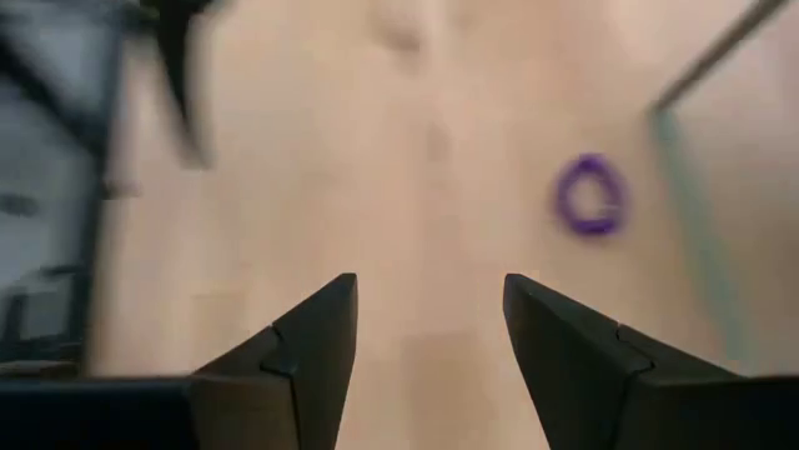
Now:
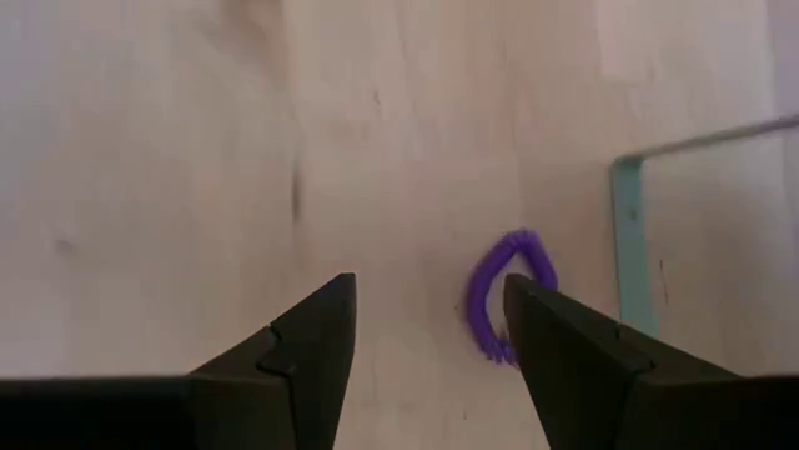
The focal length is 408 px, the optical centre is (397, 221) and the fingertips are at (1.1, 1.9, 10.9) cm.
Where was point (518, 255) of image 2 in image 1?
[588, 167]
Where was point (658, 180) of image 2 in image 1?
[688, 120]
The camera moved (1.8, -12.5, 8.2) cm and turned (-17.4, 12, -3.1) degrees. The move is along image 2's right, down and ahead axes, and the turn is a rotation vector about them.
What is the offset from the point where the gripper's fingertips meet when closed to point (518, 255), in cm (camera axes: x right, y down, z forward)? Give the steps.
In image 1: (588, 167)
Lens distortion: small
Corrected for the turn = (588, 167) rotated by (17.4, -12, 3.1) degrees = (509, 49)
Parallax in y = 49 - 255 = -206 px
Pixels from centre = 49 - 221 = -172 px
Depth = (focal length * move down - pixels from centre * move ahead) / parallax = (408 * (-12.5) - (-172) * 8.2) / (-206) = (-5100 - (-1410.4)) / (-206) = -3689.6 / (-206) = 17.9 cm
Right of the camera = (x - centre x) * depth / focal length = (518 - 397) * 17.9 / 408 = 5.3 cm
Down from the camera = (y - centre y) * depth / focal length = (255 - 221) * 17.9 / 408 = 1.5 cm
Offset = (right, down, depth) - fingertips = (5.3, 1.5, 17.9) - (1.1, 1.9, 10.9) = (4.2, -0.4, 7.0) cm
Would the fingertips close on that exact spot? no
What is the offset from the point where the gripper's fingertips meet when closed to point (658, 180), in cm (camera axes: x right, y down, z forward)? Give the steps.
In image 1: (688, 120)
Lens distortion: small
Corrected for the turn = (688, 120) rotated by (17.4, -12, 3.1) degrees = (607, 10)
Parallax in y = 10 - 180 = -170 px
Pixels from centre = 10 - 221 = -211 px
Depth = (focal length * move down - pixels from centre * move ahead) / parallax = (408 * (-12.5) - (-211) * 8.2) / (-170) = (-5100 - (-1730.2)) / (-170) = -3369.8 / (-170) = 19.8 cm
Right of the camera = (x - centre x) * depth / focal length = (658 - 397) * 19.8 / 408 = 12.7 cm
Down from the camera = (y - centre y) * depth / focal length = (180 - 221) * 19.8 / 408 = -2.0 cm
Offset = (right, down, depth) - fingertips = (12.7, -2.0, 19.8) - (1.1, 1.9, 10.9) = (11.6, -3.9, 8.9) cm
Would the fingertips close on that exact spot? no
